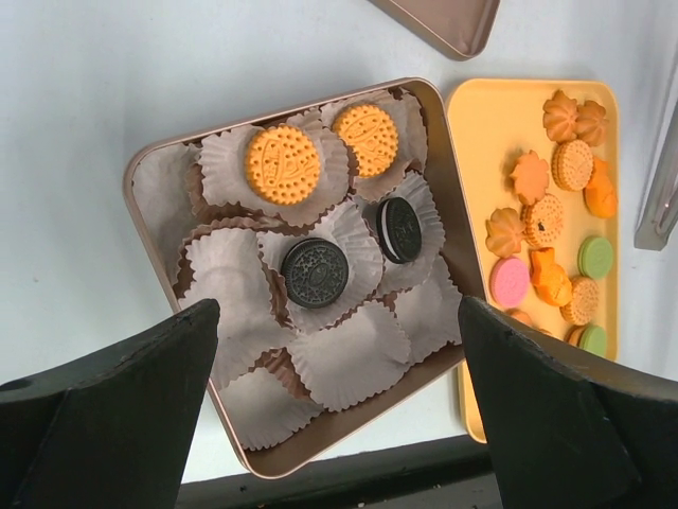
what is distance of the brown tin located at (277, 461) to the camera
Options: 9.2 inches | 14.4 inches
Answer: 9.2 inches
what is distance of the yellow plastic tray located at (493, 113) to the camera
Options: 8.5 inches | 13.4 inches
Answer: 13.4 inches
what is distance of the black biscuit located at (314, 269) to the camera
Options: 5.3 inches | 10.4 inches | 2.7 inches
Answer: 10.4 inches
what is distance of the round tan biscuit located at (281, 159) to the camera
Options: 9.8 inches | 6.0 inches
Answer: 9.8 inches
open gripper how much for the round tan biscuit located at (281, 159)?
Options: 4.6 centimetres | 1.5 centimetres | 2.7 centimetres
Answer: 4.6 centimetres
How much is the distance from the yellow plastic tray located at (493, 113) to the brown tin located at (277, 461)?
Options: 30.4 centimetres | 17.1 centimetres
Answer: 30.4 centimetres
